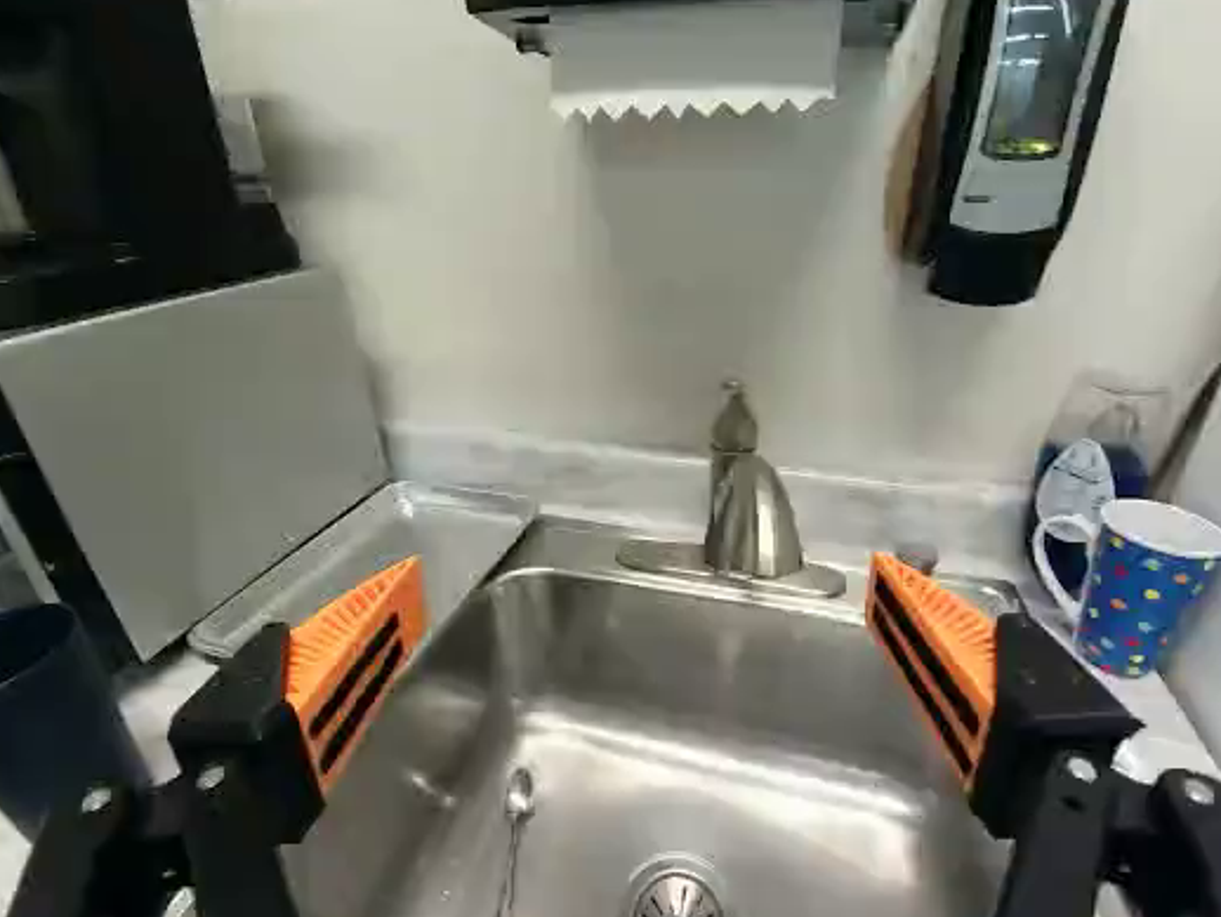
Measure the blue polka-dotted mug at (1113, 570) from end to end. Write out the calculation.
True size: about 12.9 cm
Edge pixels: (1077, 625), (1158, 503)
Apparent size = sqrt((1158 - 1077)^2 + (625 - 503)^2) = 146 px
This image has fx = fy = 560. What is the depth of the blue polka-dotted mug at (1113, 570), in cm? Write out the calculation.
Distance from the camera = focal length * true size / apparent size = 560 * 12.9 / 146 = 49.5 cm
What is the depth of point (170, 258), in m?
0.507
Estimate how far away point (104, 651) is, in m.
0.462
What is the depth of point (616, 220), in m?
0.622
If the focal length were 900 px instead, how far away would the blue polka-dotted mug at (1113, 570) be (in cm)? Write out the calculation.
Distance from the camera = focal length * true size / apparent size = 900 * 12.9 / 146 = 79.5 cm
